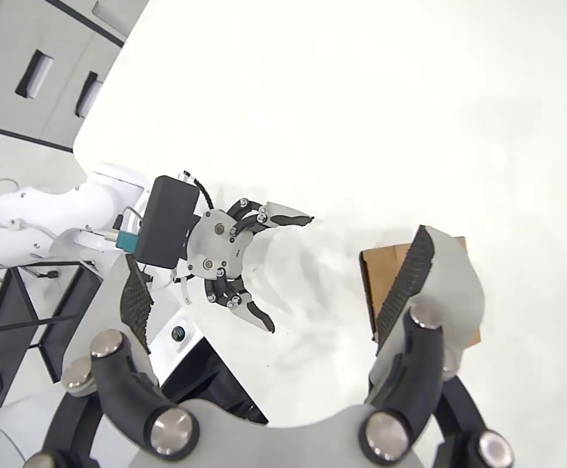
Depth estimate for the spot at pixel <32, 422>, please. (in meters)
0.286m.
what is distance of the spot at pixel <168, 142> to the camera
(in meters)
0.463m.
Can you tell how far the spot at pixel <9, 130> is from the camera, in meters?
0.706m.
